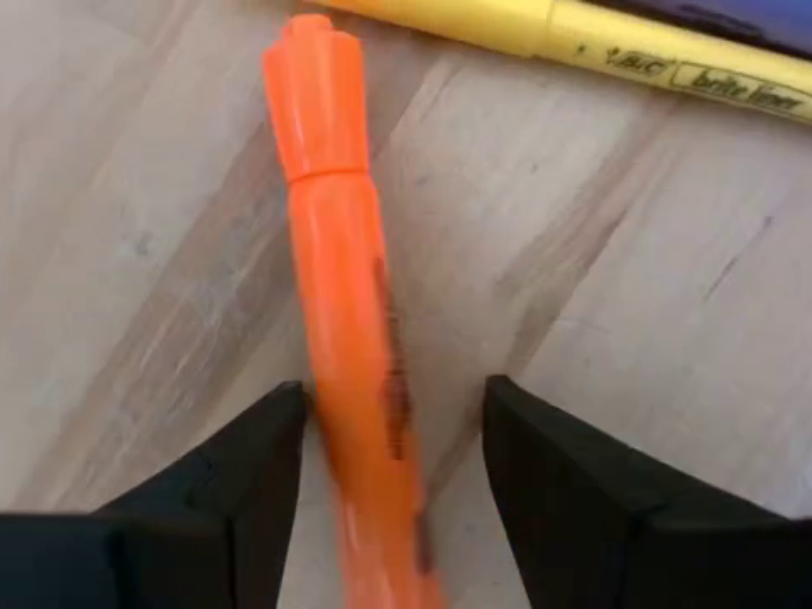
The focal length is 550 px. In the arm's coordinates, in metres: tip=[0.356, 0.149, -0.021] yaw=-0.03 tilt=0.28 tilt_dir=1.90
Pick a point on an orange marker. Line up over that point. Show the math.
Orange marker: at (356, 322)
Where the gripper would land: (384, 399)
Error right in the image ~ -0.005 m
Error up in the image ~ 0.018 m
Image right, in the arm's axes = (cos(yaw), sin(yaw)) = (cos(-0.03), sin(-0.03)) = (1.000, -0.030)
Image up, in the arm's axes = (-sin(yaw), cos(yaw)) = (0.030, 1.000)
Move = error right * image right + error up * image up = -0.005 * (1.000, -0.030) + 0.018 * (0.030, 1.000) = (-0.004, 0.018) m
Target = tip + move = (0.356, 0.149) + (-0.004, 0.018) = (0.352, 0.167) m
Length of the move = sqrt((-0.004)**2 + 0.018**2) = 0.018 m
Lined up already (within 0.02 m)? 0.018 < 0.02, so yes
